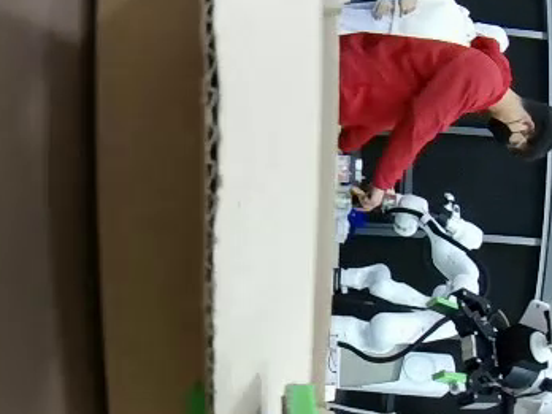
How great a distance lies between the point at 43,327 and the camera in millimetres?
205

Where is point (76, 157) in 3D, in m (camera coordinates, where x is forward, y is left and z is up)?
(0.229, 0.082, 0.022)

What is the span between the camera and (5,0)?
17.2 centimetres

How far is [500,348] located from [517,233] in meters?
4.08

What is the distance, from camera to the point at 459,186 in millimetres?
4441

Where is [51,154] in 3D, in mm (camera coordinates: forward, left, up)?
(208, 85, 21)

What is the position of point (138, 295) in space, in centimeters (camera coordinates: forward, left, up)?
(21.7, 5.3, -3.4)

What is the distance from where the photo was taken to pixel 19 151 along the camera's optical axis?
0.19 m

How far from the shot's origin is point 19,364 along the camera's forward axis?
0.619 ft

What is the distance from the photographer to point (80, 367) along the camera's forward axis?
233mm

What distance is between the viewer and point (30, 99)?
192 mm

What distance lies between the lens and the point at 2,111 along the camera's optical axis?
0.580 ft

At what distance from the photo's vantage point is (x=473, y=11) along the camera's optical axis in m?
4.26
